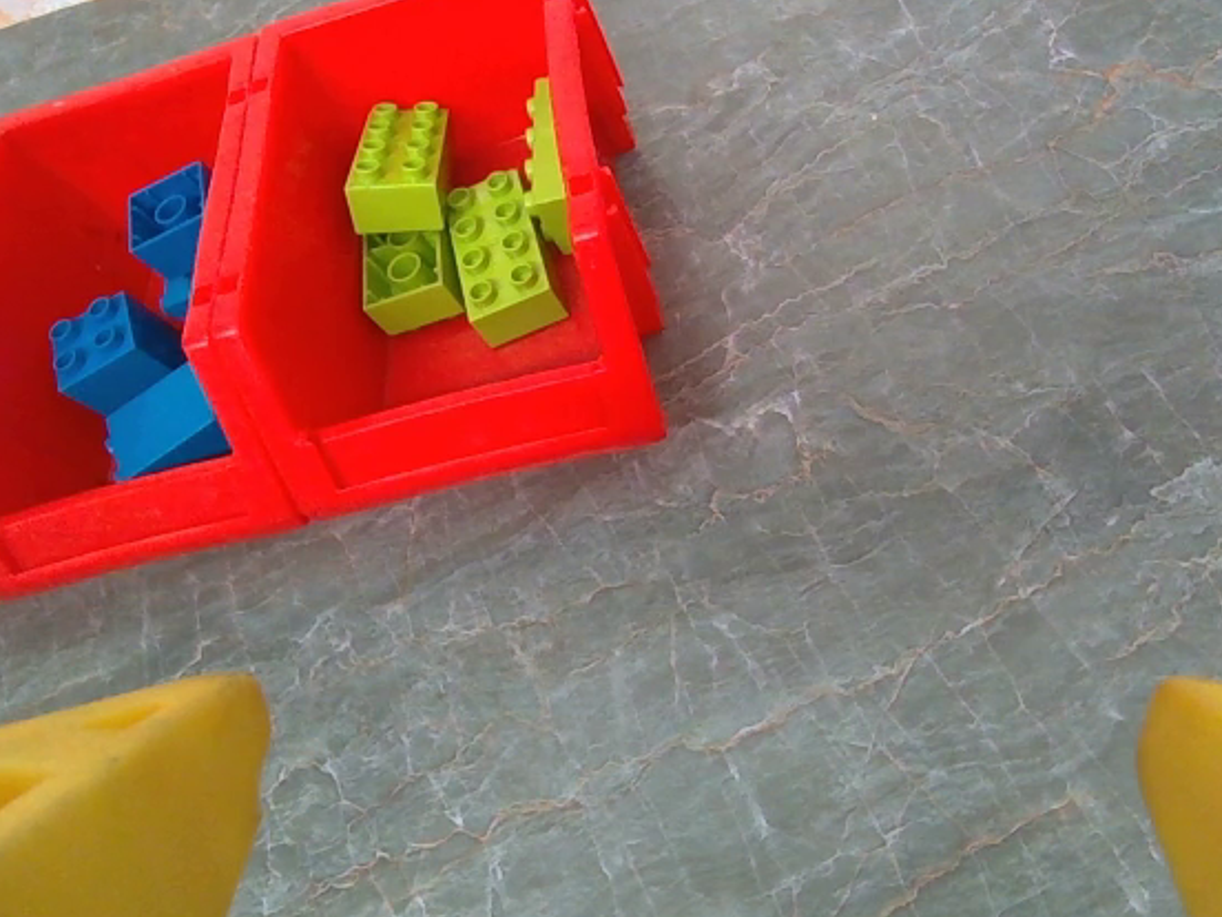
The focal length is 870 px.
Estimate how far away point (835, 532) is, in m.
0.263
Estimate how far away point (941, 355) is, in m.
0.280
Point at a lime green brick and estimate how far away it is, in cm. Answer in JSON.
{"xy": [510, 300], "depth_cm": 30.6}
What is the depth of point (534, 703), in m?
0.261
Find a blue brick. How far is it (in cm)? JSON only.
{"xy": [116, 346], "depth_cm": 31.3}
